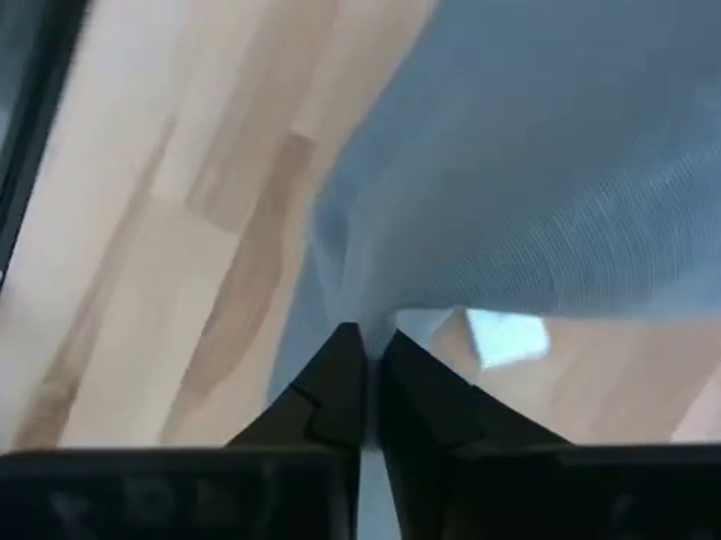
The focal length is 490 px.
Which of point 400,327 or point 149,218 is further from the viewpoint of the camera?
point 149,218

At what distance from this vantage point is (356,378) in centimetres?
7.9

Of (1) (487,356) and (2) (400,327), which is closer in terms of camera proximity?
(2) (400,327)

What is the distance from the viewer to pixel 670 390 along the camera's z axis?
0.203m

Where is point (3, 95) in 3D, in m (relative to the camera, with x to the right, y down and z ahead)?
(-0.177, -0.087, 0.230)

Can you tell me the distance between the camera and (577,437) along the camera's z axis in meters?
0.213

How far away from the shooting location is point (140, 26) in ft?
0.692

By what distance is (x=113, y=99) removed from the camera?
22.0 centimetres

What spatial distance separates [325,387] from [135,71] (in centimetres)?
20.2

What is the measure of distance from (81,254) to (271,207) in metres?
0.105

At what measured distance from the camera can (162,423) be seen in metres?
0.247

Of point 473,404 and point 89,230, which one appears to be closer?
point 473,404

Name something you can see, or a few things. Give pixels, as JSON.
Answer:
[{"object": "grey napkin", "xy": [574, 165]}]

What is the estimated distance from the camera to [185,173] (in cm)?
22.0

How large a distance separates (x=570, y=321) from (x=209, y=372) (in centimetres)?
16.6

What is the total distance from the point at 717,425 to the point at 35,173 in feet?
1.072

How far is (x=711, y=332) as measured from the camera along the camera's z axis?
7.73 inches

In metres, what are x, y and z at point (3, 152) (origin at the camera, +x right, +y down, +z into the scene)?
(-0.181, -0.060, 0.235)
